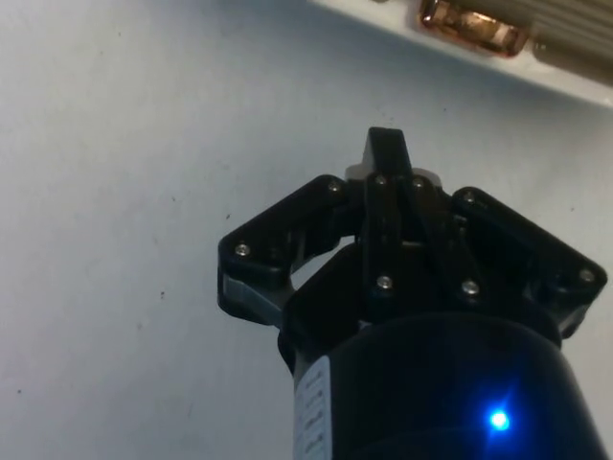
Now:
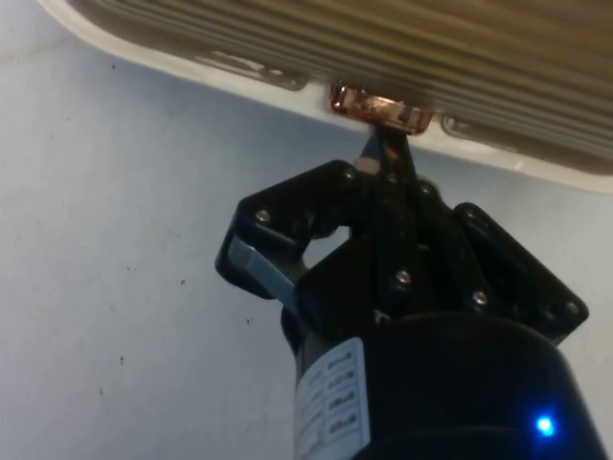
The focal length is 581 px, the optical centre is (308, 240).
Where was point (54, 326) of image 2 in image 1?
[95, 255]
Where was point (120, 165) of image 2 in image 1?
[170, 88]
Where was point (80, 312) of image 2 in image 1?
[123, 243]
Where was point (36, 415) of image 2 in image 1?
[73, 346]
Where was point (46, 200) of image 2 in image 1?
[92, 123]
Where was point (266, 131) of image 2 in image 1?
[326, 58]
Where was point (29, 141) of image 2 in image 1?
[77, 57]
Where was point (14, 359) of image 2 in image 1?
[53, 288]
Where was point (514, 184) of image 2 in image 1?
[586, 128]
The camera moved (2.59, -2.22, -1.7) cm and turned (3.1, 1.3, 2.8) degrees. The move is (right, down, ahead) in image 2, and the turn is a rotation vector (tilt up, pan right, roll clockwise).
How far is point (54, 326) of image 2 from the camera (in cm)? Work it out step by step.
Same point in image 1: (95, 255)
Lens distortion: small
With the camera's turn undone = (95, 255) rotated by (-3.1, -1.3, -2.8) degrees = (81, 298)
Parallax in y = 298 - 326 = -28 px
Pixels from centre = 298 - 240 = 58 px
Depth = (focal length · move down - pixels from centre · move ahead) / parallax = (581 · (-2.22) - 58 · (-1.7)) / (-28) = (-1289.82 - (-98.6)) / (-28) = -1191.22 / (-28) = 42.5 cm
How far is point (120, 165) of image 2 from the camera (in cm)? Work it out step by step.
Same point in image 1: (170, 88)
Lens distortion: small
With the camera's turn undone = (170, 88) rotated by (-3.1, -1.3, -2.8) degrees = (151, 128)
Parallax in y = 128 - 165 = -37 px
Pixels from centre = 128 - 240 = -112 px
Depth = (focal length · move down - pixels from centre · move ahead) / parallax = (581 · (-2.22) - (-112) · (-1.7)) / (-37) = (-1289.82 - 190.4) / (-37) = -1480.22 / (-37) = 40.0 cm
